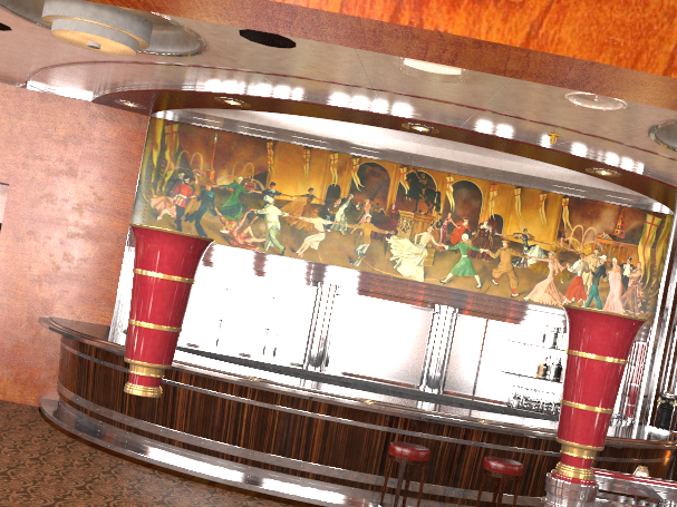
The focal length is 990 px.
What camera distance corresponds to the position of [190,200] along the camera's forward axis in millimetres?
11802

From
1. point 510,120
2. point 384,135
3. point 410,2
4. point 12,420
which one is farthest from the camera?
point 384,135

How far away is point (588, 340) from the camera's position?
429cm

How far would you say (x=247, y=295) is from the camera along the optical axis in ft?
39.1

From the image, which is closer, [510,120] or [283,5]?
[283,5]

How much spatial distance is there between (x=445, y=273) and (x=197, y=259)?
736cm

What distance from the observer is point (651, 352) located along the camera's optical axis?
1134cm

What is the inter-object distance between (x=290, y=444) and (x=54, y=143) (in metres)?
4.98

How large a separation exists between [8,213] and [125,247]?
135 cm

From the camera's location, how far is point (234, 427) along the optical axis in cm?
890

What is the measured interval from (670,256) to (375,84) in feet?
16.7

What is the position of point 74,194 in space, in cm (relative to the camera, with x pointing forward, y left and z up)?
(1157, 301, 67)

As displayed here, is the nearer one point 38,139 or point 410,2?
point 410,2

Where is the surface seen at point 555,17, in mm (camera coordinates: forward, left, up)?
(2082, -455, 493)

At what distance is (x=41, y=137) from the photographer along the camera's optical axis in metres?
11.6

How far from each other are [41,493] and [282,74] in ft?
12.6

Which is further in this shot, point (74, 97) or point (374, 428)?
point (74, 97)

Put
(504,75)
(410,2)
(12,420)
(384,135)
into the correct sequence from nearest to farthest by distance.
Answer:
1. (410,2)
2. (504,75)
3. (12,420)
4. (384,135)

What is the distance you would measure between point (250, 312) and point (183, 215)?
1.38m

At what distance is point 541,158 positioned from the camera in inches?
375

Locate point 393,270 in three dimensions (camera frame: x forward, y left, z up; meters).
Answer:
(11.64, -0.65, -0.20)

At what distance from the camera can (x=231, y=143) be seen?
1182cm

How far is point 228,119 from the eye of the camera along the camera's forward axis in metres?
11.8
